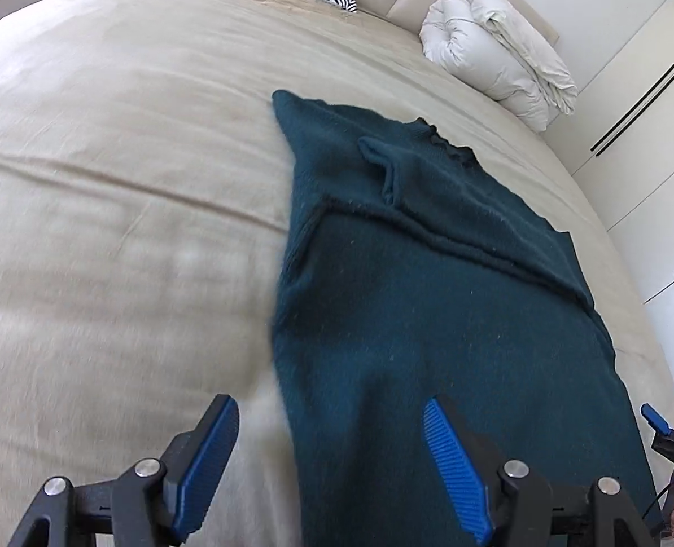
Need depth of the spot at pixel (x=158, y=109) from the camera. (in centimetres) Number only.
21.1

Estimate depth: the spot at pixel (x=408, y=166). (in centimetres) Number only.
28.6

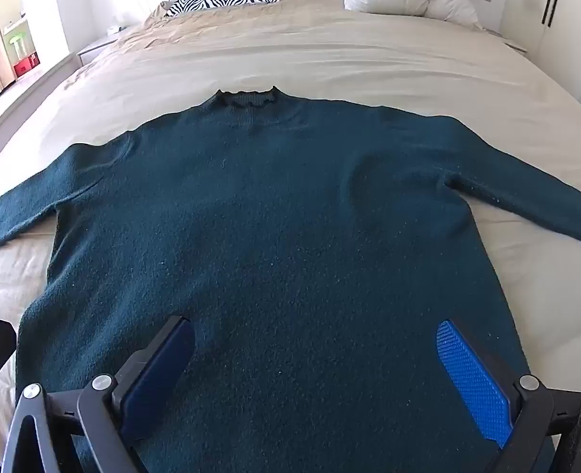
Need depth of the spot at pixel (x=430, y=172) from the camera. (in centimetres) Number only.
33.2

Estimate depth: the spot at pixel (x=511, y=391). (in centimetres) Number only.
5.6

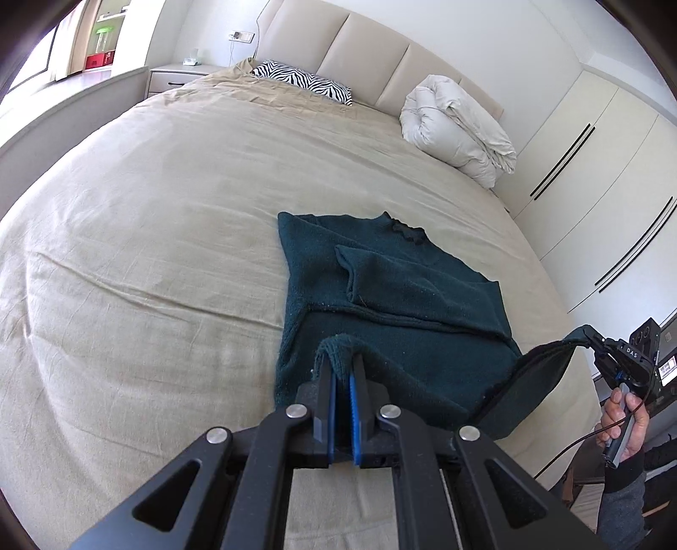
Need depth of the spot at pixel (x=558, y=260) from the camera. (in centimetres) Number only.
152.8

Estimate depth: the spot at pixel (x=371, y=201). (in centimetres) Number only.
51.3

